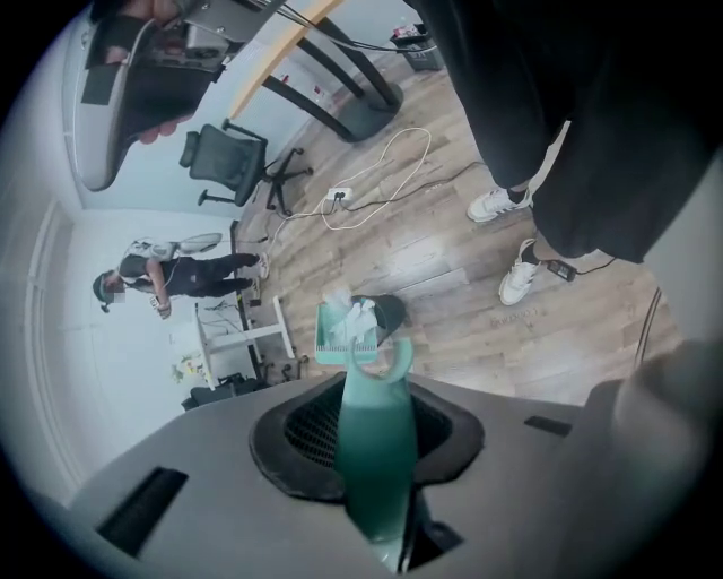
pixel column 330, row 176 z-depth: 112.0 centimeters.
sensor-to-pixel column 293, row 189 distance: 139.0 centimeters.
distance pixel column 330, row 241 to pixel column 293, row 189: 78.5 centimeters.
measured depth of pixel column 263, row 337: 189.7 centimeters.
line length pixel column 269, row 312 to pixel column 263, row 337: 42.7 centimeters.
pixel column 330, row 266 / pixel column 471, row 153 distance: 104.8 centimeters.
pixel column 471, row 153 vs pixel column 330, row 266 farther: Pixel column 330, row 266.
depth order pixel column 330, row 241 vs pixel column 269, row 312 - farther: Pixel column 269, row 312.
